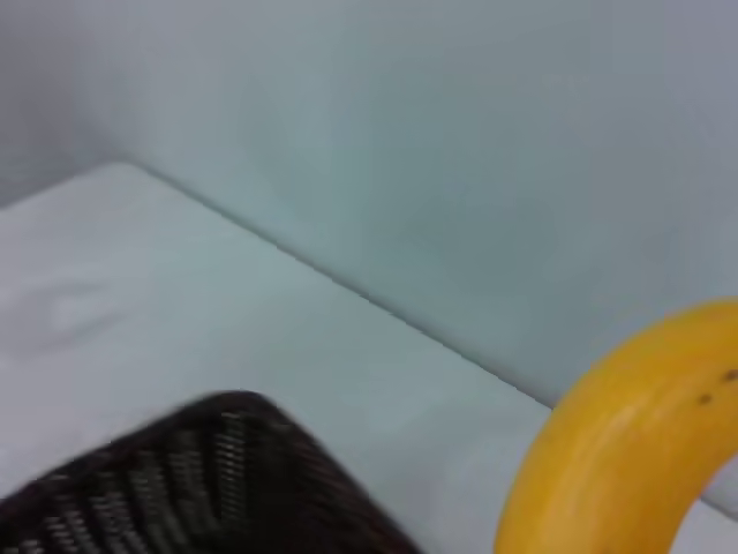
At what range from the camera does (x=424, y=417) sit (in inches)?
22.70

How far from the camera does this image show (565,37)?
419mm

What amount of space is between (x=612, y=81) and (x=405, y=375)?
306 mm

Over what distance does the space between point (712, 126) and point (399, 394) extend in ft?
1.06

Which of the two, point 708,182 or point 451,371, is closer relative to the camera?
point 708,182

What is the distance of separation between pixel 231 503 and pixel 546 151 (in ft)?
1.04

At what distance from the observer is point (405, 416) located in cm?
57.9

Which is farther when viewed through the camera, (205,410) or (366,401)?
(366,401)

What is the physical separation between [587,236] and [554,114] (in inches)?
3.46

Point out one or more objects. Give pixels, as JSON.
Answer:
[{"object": "basket", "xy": [195, 485]}]

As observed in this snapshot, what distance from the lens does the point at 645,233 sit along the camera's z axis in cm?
45.0

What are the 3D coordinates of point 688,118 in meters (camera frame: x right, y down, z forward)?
(0.174, -0.090, 0.394)

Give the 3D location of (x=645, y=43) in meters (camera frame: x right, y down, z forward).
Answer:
(0.148, -0.130, 0.389)

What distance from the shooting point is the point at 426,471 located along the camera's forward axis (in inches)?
21.02

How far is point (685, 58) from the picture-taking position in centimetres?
37.9

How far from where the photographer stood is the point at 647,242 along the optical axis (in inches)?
17.83

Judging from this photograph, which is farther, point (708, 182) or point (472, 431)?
point (472, 431)

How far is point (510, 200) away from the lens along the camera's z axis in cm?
51.2
